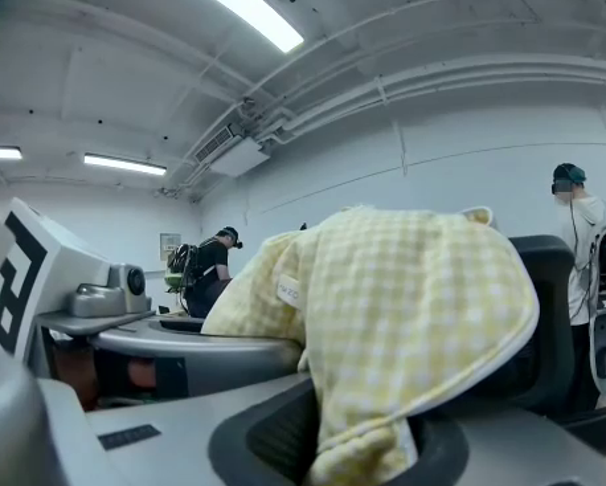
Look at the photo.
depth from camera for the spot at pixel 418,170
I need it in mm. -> Looks like 1674 mm.
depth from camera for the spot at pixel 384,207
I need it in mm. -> Looks like 1881 mm.
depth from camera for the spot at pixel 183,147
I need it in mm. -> Looks like 3017 mm.
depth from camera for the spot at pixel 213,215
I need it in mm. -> Looks like 4049 mm.
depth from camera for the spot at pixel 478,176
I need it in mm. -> Looks like 1314 mm.
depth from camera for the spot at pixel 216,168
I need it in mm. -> Looks like 2876 mm.
